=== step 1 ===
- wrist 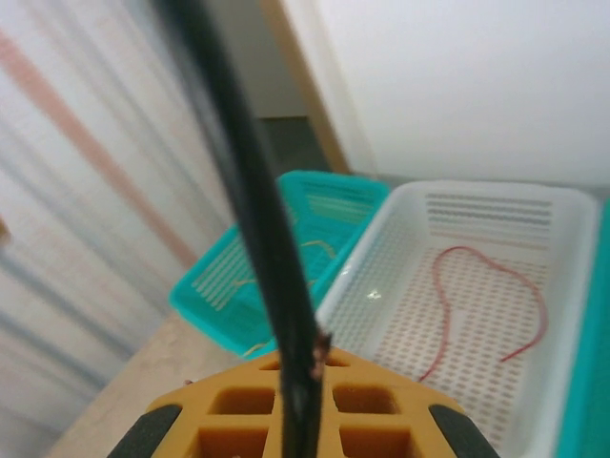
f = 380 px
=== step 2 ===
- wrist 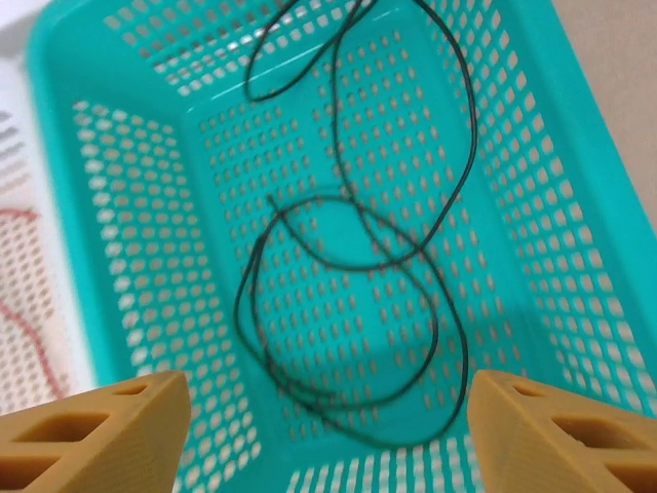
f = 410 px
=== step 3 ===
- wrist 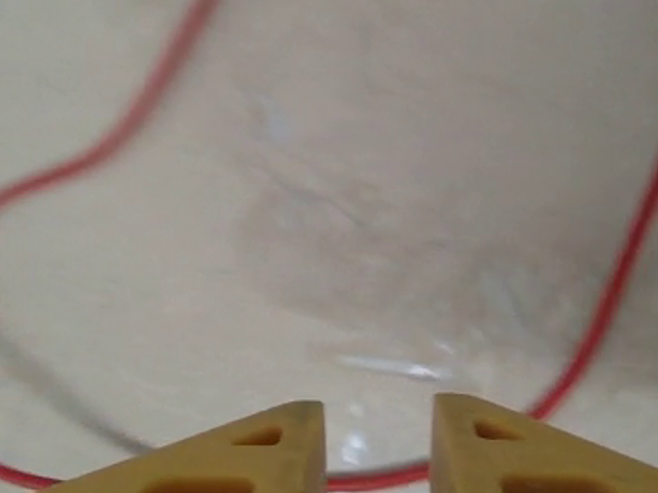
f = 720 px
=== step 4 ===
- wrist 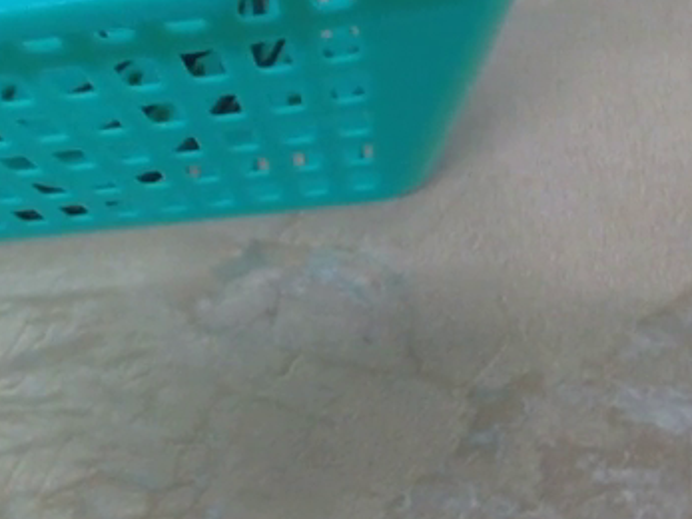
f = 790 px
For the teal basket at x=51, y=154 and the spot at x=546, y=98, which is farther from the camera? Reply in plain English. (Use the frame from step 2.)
Of the two, the teal basket at x=51, y=154 and the spot at x=546, y=98, the farther is the teal basket at x=51, y=154.
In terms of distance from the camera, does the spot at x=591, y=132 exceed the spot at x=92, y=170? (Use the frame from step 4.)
yes
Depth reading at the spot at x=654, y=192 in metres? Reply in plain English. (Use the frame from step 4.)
The image puts the spot at x=654, y=192 at a depth of 0.185 m.
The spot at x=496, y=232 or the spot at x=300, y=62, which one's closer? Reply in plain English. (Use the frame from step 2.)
Of the spot at x=300, y=62 and the spot at x=496, y=232, the camera is closer to the spot at x=496, y=232.
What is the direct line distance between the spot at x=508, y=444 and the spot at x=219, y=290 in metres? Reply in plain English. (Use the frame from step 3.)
The straight-line distance between the spot at x=508, y=444 and the spot at x=219, y=290 is 0.111 m.
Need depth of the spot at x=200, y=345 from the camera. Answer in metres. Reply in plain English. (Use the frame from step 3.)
The spot at x=200, y=345 has a depth from the camera of 0.182 m.
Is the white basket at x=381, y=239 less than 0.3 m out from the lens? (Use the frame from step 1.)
no
